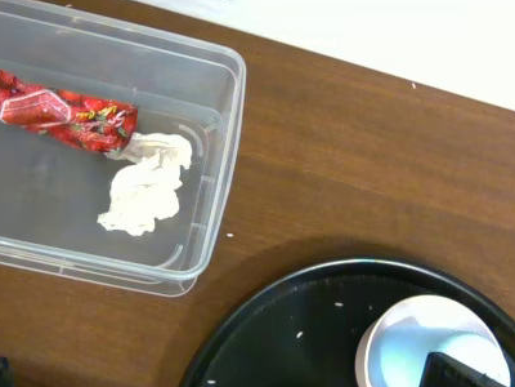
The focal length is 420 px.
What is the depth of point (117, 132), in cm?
38.0
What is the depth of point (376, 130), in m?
0.450
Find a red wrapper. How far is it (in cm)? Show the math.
Pixel: (93, 123)
Edge pixels: (56, 138), (68, 91)
Apparent size = sqrt((68 - 56)^2 + (138 - 91)^2) = 49 px
Actual size: about 4.5 cm
Depth = focal length * actual size / apparent size = 420 * 4.5 / 49 = 38.6 cm
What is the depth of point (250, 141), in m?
0.429
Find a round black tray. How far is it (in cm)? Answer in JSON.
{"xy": [259, 364], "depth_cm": 35.9}
